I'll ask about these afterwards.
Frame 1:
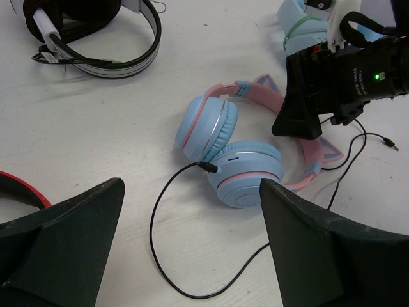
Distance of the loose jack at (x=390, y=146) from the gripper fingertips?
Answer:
17.0 in
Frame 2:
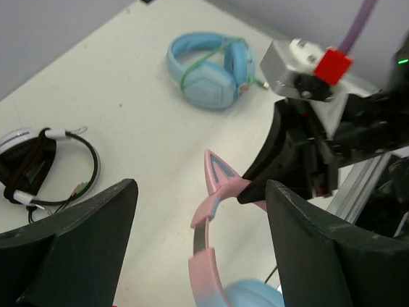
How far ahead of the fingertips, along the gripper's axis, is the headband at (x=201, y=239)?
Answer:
0.5 in
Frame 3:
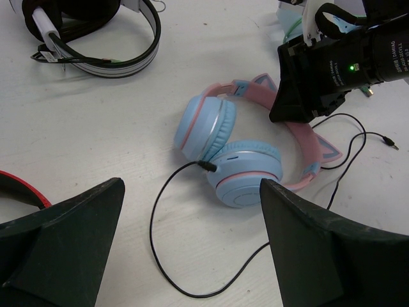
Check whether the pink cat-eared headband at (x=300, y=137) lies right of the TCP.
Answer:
Yes
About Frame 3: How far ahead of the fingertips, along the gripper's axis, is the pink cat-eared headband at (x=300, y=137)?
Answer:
6.9 in
